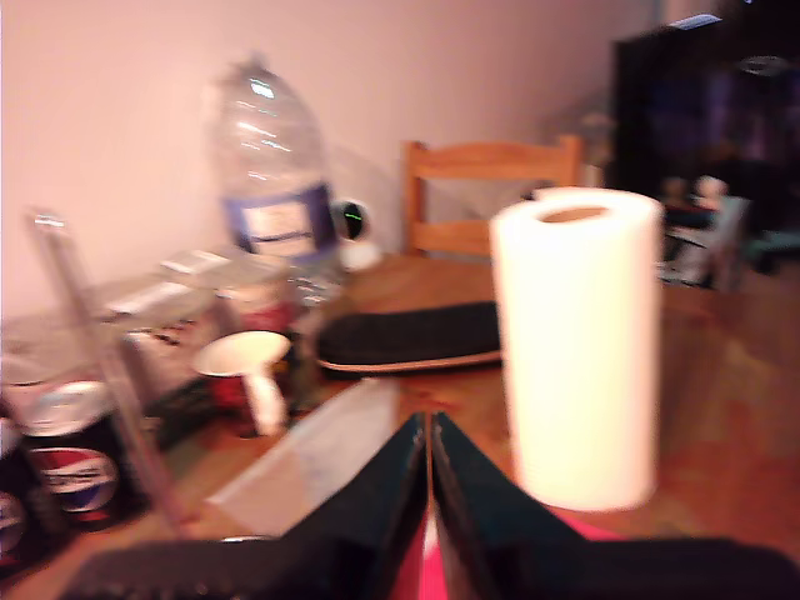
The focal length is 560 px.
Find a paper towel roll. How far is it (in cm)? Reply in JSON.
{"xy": [576, 253], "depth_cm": 33.2}
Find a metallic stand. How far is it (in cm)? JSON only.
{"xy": [129, 419], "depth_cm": 31.6}
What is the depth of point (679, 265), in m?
1.540
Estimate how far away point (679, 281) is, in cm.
149.3
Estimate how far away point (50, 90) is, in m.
0.626
